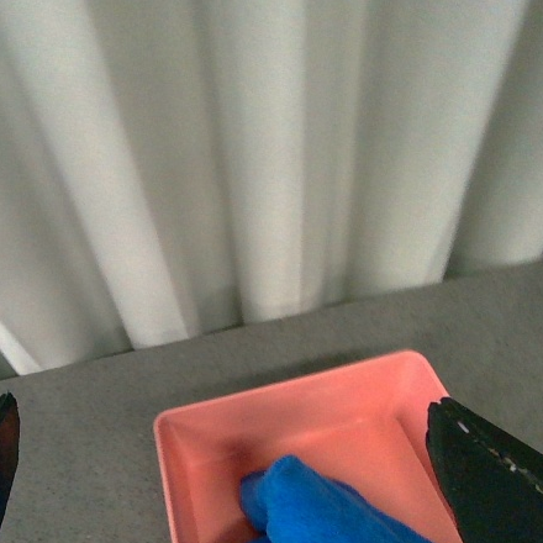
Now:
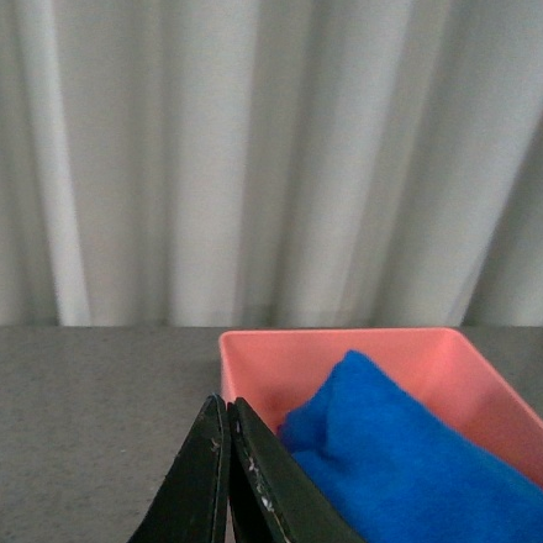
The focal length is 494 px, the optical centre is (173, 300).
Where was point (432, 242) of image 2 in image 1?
[393, 214]
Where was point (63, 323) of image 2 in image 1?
[15, 371]
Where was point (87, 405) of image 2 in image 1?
[49, 482]
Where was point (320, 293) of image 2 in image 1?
[275, 288]
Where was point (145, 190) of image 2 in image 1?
[47, 237]
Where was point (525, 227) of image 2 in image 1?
[506, 167]
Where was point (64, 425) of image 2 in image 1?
[30, 513]
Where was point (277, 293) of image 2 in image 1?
[231, 288]
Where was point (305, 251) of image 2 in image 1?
[248, 252]
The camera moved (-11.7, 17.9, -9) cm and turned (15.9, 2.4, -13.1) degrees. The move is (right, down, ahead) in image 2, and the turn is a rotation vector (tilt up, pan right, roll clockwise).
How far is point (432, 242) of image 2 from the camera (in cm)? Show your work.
Match in image 1: (393, 214)
Lens distortion: small
Corrected for the turn = (393, 214) rotated by (-15.9, -2.4, 13.1) degrees = (368, 400)
Disparity in y = 400 - 242 = 158 px
Pixels from centre = 400 - 300 = 100 px
Depth = (focal length * move down - pixels from centre * move ahead) / disparity = (494 * 17.9 - 100 * (-9)) / 158 = (8842.6 - (-900)) / 158 = 9742.6 / 158 = 61.7 cm
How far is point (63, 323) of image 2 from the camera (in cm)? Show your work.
Match in image 1: (15, 371)
Lens distortion: small
Corrected for the turn = (15, 371) rotated by (-15.9, -2.4, 13.1) degrees = (-50, 476)
Disparity in y = 476 - 323 = 153 px
Pixels from centre = 476 - 300 = 176 px
Depth = (focal length * move down - pixels from centre * move ahead) / disparity = (494 * 17.9 - 176 * (-9)) / 153 = (8842.6 - (-1584)) / 153 = 10426.6 / 153 = 68.1 cm
